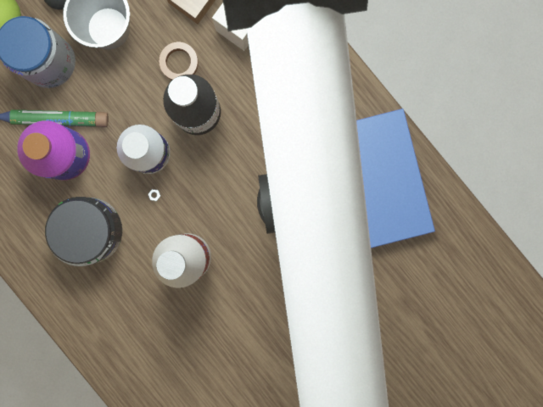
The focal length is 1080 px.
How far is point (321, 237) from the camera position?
568 millimetres

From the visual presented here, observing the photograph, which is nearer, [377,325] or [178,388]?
[377,325]

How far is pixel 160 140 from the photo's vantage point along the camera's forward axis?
1.280 m

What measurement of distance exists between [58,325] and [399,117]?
50.4cm

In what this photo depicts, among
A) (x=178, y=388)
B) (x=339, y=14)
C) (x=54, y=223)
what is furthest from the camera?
(x=178, y=388)

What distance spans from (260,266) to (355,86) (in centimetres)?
25.9

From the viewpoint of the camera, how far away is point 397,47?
2.329m

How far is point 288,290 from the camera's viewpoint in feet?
1.944

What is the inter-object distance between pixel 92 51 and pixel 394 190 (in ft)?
1.384

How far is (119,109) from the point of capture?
1377mm

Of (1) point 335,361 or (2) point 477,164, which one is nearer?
(1) point 335,361

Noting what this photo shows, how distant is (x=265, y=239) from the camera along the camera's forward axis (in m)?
1.375

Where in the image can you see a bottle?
(53, 151)

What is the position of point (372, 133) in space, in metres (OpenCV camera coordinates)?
(0.126, -0.087, 1.344)

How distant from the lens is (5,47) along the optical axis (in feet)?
4.031

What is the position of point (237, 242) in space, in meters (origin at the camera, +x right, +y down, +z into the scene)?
(-0.043, 0.049, 1.375)

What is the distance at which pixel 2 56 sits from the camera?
122.9 centimetres

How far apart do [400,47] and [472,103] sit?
195mm
